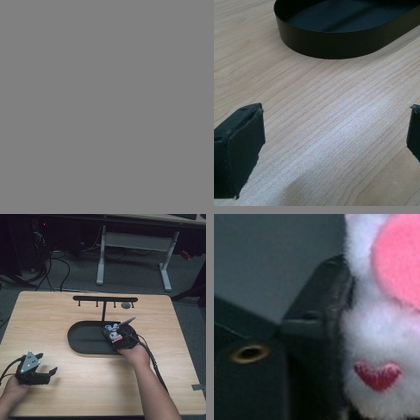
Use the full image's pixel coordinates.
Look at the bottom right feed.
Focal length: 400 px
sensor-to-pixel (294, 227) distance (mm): 128
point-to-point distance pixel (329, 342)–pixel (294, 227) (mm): 64
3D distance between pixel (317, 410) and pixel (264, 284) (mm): 61
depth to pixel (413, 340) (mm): 71
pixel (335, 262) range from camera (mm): 97
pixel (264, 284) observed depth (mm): 132
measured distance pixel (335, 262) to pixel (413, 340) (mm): 34
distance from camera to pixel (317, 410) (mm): 80
